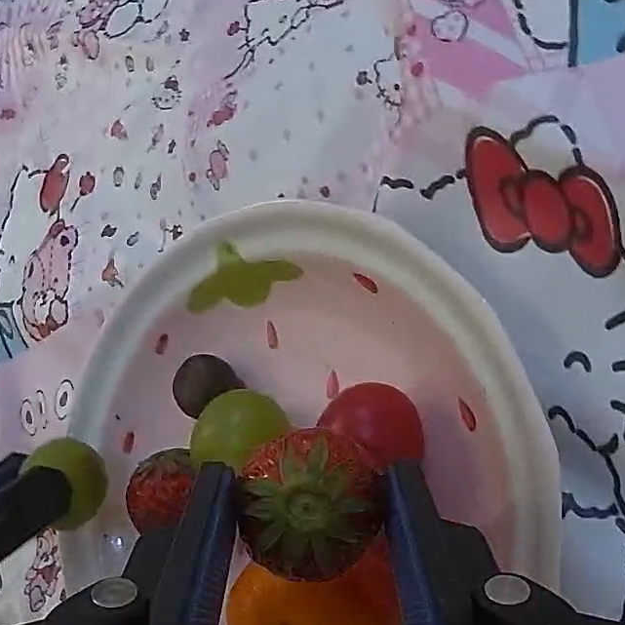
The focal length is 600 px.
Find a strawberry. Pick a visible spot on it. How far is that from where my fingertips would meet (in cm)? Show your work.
Where the fingertips would meet: pixel (312, 492), depth ≈ 12.9 cm
Strawberry: pixel (308, 508), depth ≈ 11.4 cm
Forward = object depth - fingertip depth = 11.4 - 12.9 = -1.5 cm
Right of the fingertips ≈ -0.1 cm
Down from the fingertips ≈ -0.1 cm
Total distance = sqrt(forward^2 + right^2 + down^2) = sqrt((-1.5)^2 + (-0.1)^2 + (-0.1)^2) = 1.5 cm
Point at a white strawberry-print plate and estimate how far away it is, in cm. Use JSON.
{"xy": [488, 352], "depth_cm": 13.6}
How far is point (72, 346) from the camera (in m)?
0.260
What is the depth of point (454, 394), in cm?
15.4
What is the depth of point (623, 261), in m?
0.125
